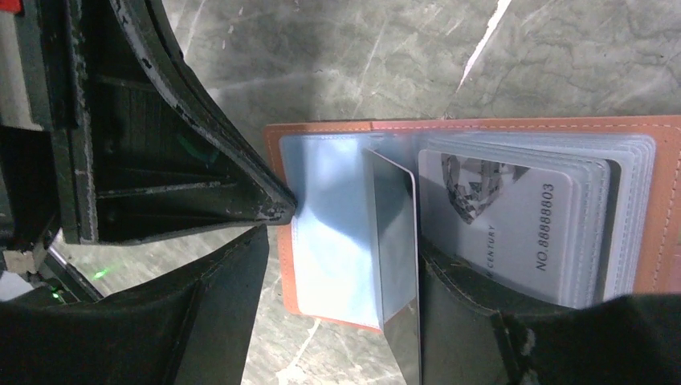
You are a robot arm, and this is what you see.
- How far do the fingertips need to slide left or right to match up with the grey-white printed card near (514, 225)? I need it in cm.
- 5.2 centimetres right
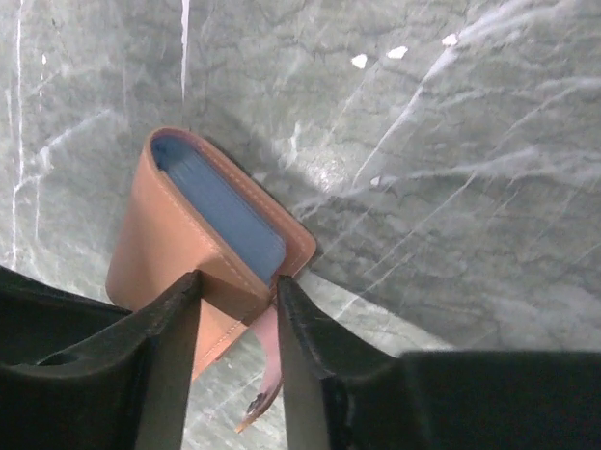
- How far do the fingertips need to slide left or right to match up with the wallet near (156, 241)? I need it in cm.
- 3.2 centimetres left
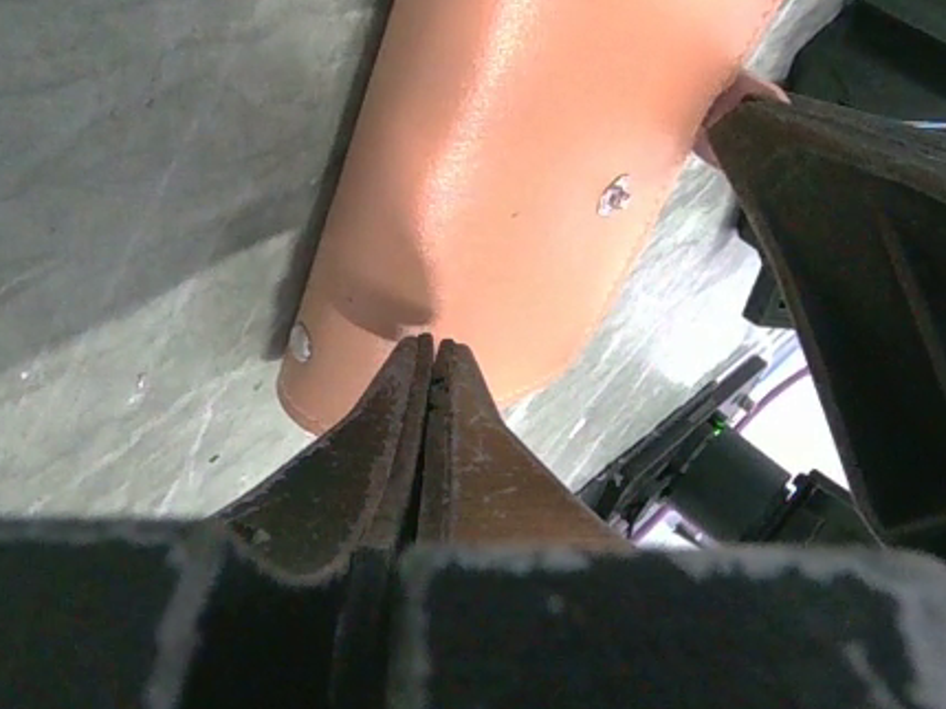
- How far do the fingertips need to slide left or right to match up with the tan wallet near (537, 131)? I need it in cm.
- 1.5 centimetres right
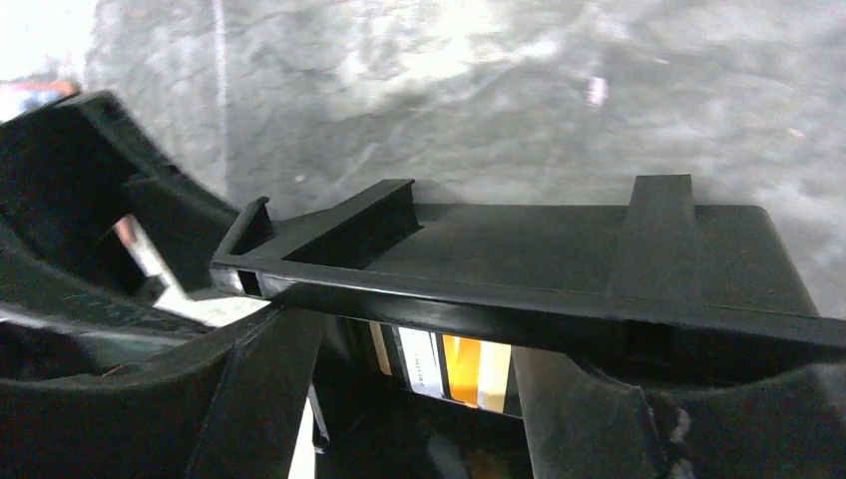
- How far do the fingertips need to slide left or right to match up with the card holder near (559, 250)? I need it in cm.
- 4.0 centimetres right
